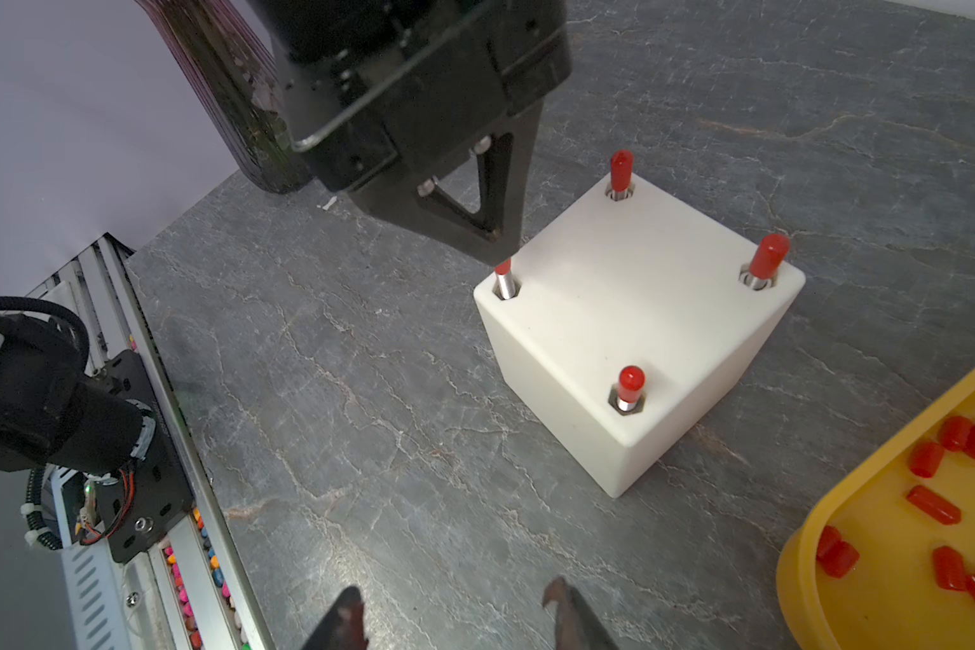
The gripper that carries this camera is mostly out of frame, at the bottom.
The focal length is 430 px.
the white box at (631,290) less than 10 in from the end effector fingertips
yes
